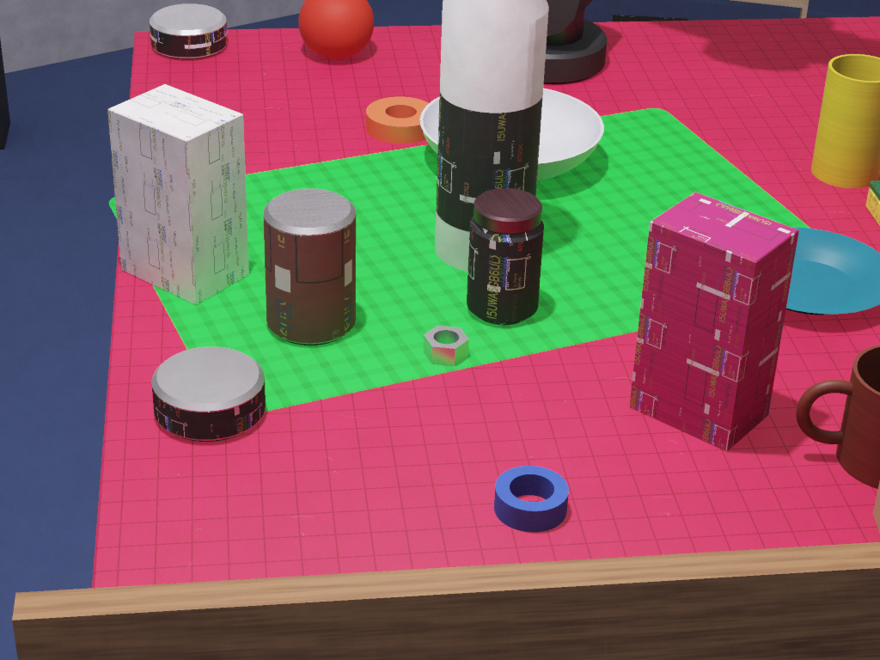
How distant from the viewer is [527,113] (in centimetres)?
140.4

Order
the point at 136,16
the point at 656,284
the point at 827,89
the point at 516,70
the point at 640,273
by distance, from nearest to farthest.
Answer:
1. the point at 656,284
2. the point at 516,70
3. the point at 640,273
4. the point at 827,89
5. the point at 136,16

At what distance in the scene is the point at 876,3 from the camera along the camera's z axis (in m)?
4.479

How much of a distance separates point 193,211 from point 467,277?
0.766 ft

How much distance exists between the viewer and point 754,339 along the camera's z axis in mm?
1224

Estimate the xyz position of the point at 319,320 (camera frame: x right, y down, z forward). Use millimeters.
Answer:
(-98, -8, 1352)

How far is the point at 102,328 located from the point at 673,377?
1.920 m

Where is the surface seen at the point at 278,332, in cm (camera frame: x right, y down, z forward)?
(-13.2, 0.2, 136.9)

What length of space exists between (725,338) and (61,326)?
6.592 ft

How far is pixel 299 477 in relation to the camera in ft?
4.007

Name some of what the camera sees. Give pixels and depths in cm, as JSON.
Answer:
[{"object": "nut", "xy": [446, 345], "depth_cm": 134.3}]

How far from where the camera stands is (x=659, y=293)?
124.1cm

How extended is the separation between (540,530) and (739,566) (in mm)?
329

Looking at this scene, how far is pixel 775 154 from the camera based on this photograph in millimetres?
1691

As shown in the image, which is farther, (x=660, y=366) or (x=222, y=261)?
(x=222, y=261)

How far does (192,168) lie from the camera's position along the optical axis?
134.9cm

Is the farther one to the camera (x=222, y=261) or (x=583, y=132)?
(x=583, y=132)

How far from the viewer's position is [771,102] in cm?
179.5
